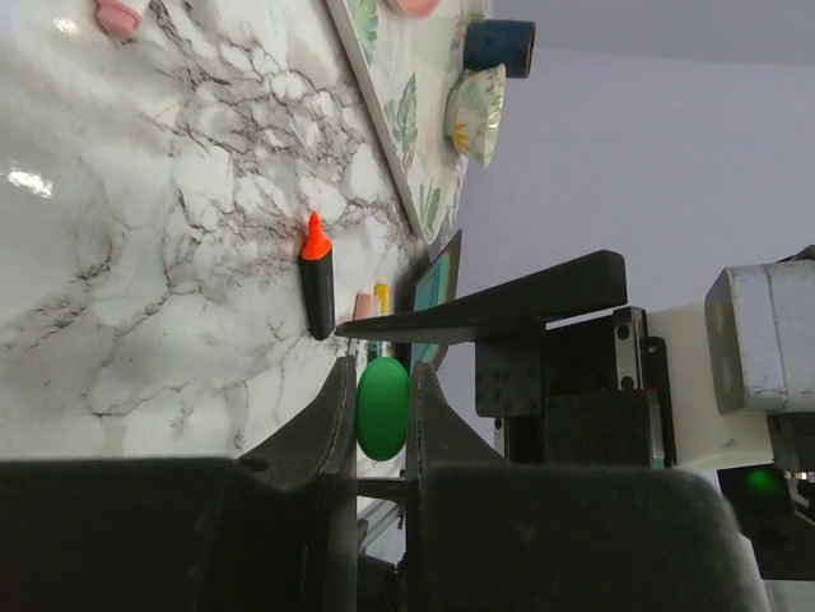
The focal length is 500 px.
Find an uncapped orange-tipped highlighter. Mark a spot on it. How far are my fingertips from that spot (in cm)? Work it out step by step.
Where the fingertips would meet: pixel (389, 375), depth: about 14.9 cm
Uncapped orange-tipped highlighter: pixel (316, 287), depth: about 34.2 cm
Ahead = object depth - fingertip depth = 34.2 - 14.9 = 19.3 cm
Right of the fingertips: about -5.8 cm
Down from the fingertips: about -3.6 cm
Distance = sqrt(ahead^2 + right^2 + down^2) = sqrt(19.3^2 + (-5.8)^2 + (-3.6)^2) = 20.5 cm
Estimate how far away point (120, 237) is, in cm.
19.2
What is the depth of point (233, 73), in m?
0.235
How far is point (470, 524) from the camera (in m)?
0.032
